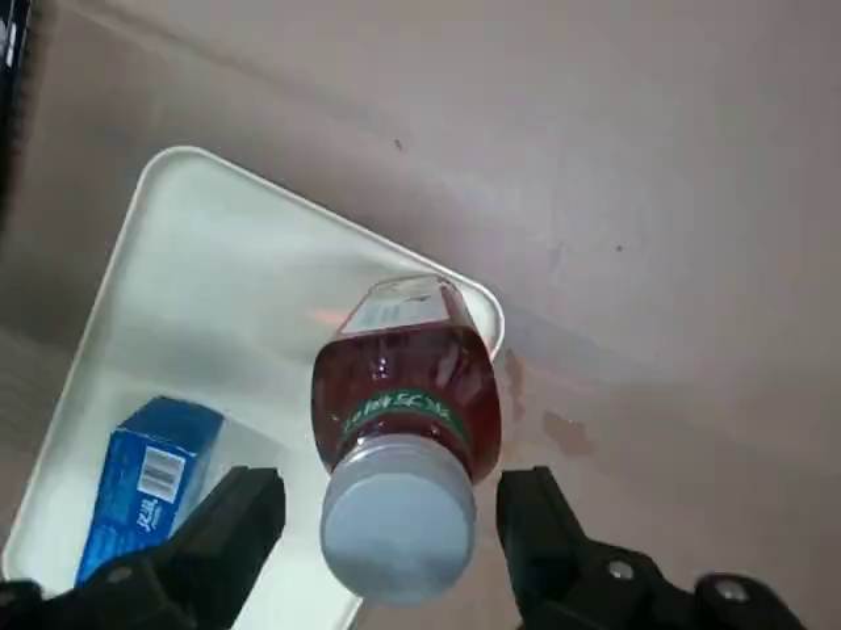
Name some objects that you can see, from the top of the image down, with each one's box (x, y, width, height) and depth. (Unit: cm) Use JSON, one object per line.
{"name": "white tray", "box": [3, 147, 500, 483], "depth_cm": 35.6}
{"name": "red bottle with white cap", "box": [311, 276, 190, 329], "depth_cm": 15.9}
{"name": "blue box", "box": [76, 398, 147, 186], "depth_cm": 32.2}

